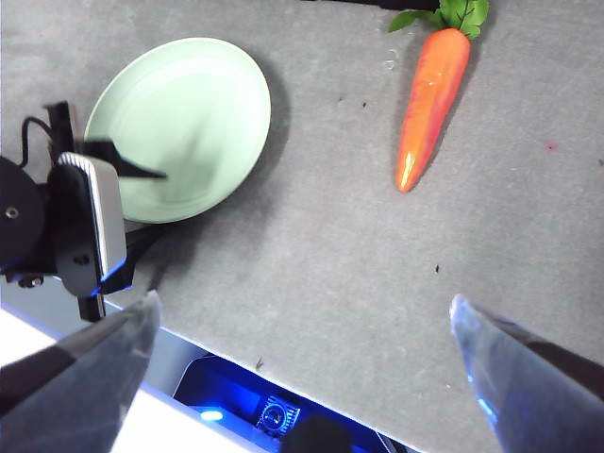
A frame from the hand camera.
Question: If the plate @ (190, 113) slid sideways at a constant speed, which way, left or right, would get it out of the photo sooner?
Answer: left

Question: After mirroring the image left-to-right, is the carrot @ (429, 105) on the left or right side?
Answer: left

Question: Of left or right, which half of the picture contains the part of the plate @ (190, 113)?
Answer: left

